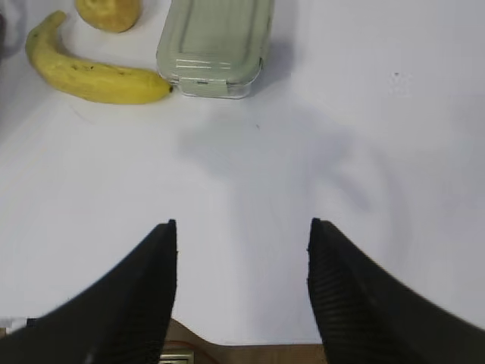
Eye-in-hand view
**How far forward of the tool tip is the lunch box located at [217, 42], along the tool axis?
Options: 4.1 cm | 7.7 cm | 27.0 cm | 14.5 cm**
27.0 cm

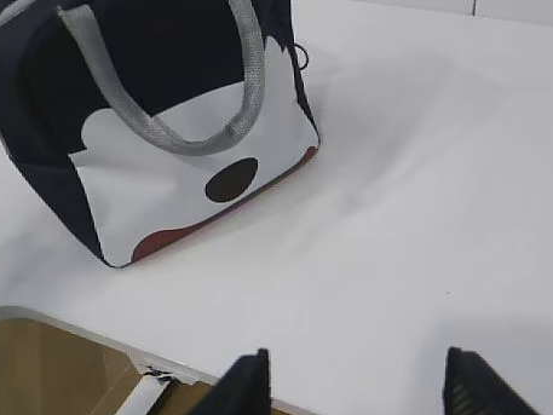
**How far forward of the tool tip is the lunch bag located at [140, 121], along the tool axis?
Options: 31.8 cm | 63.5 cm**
31.8 cm

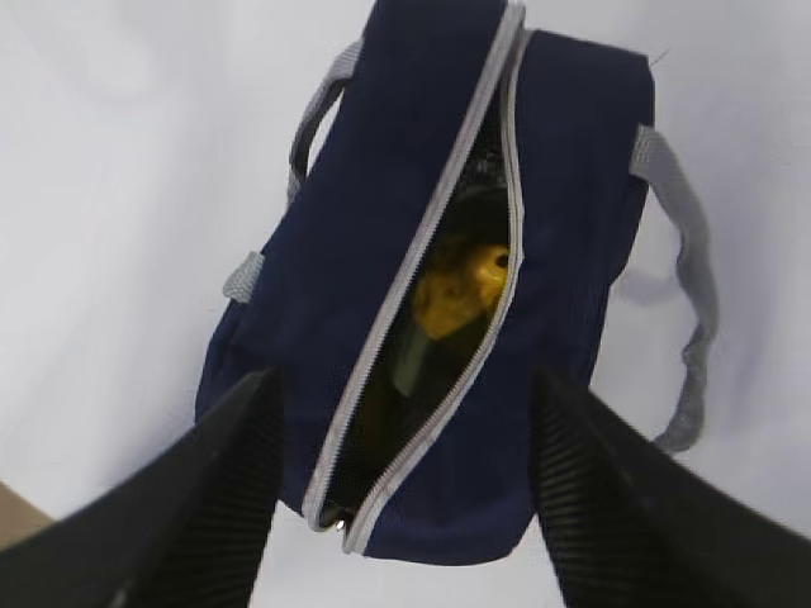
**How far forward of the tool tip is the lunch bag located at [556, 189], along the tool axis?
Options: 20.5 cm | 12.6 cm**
12.6 cm

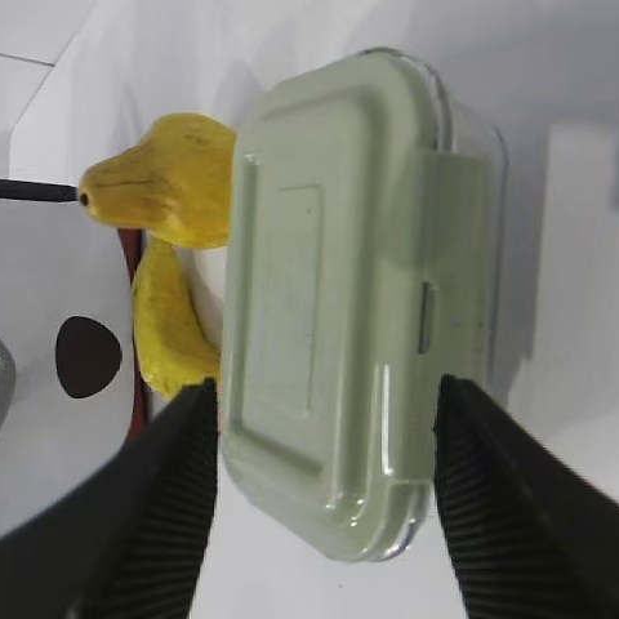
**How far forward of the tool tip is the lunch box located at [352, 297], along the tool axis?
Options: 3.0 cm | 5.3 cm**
5.3 cm

